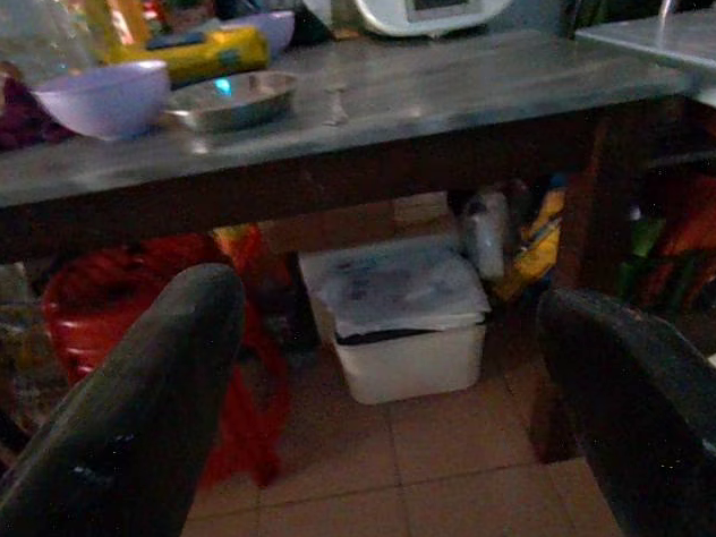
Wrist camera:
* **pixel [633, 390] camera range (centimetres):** 6.9
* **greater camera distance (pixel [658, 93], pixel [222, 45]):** pixel [222, 45]
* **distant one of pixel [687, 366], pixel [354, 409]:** pixel [354, 409]
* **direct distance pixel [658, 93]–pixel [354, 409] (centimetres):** 84.1
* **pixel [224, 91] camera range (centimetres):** 56.4
